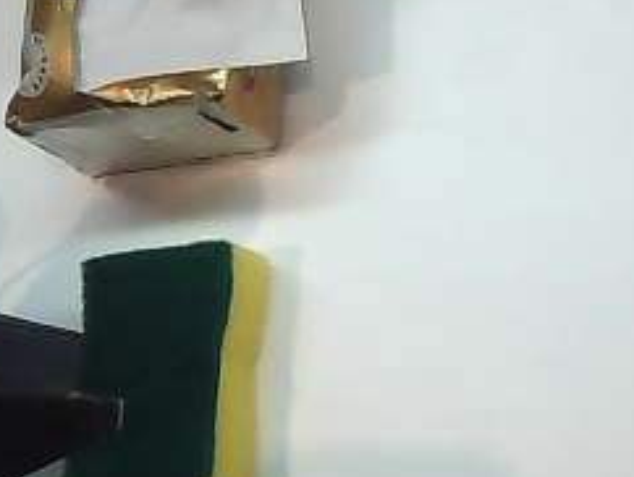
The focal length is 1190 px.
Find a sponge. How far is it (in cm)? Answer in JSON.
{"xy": [166, 386], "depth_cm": 42.8}
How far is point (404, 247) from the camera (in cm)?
42.2
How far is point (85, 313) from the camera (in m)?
0.458
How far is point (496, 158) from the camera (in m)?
0.408
